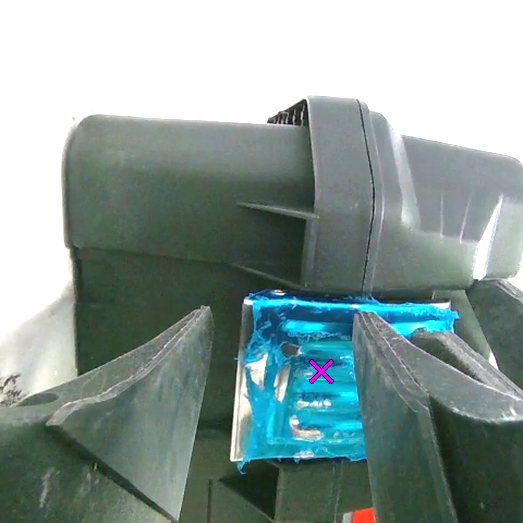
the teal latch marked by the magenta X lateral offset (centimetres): right: 1.3
